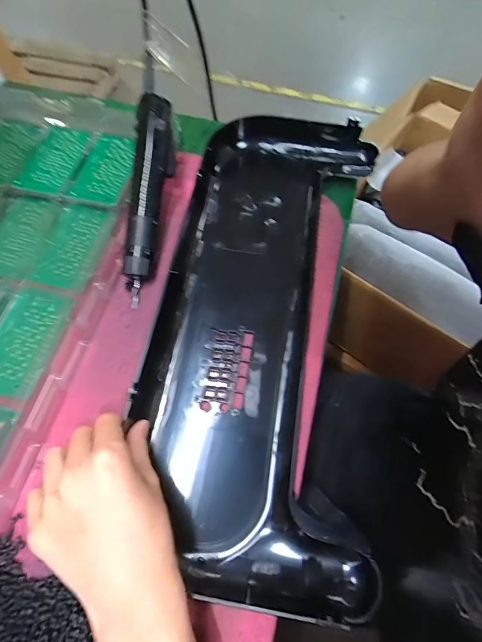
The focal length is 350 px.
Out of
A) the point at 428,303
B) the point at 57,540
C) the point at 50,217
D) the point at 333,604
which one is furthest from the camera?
the point at 428,303

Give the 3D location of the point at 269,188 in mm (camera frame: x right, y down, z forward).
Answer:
(36, -168, 441)

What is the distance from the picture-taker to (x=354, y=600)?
0.810 ft

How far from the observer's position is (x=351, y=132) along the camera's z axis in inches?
16.73

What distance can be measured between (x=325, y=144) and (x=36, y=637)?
552 mm

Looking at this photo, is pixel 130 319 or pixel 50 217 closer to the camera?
pixel 130 319

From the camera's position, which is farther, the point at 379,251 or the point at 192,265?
the point at 379,251

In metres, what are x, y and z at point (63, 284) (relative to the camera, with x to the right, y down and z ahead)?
(-0.187, -0.038, 0.366)

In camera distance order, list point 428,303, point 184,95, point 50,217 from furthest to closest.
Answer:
point 428,303, point 184,95, point 50,217

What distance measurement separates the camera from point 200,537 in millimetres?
276

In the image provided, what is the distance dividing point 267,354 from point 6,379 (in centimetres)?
24.6

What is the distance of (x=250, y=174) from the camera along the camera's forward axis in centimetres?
43.9

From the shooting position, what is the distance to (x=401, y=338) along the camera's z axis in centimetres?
63.9

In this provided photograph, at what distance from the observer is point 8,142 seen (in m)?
0.443

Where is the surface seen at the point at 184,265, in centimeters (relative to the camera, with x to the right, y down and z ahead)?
(-6.1, -6.1, 37.8)

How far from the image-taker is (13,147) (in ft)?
1.439

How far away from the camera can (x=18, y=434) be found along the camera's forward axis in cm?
29.3

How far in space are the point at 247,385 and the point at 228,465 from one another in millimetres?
72

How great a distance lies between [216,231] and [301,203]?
0.377 feet

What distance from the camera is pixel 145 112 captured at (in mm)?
369

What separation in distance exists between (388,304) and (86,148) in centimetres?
54.3

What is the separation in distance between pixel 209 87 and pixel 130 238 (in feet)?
0.790

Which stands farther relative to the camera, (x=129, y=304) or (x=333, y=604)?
(x=129, y=304)
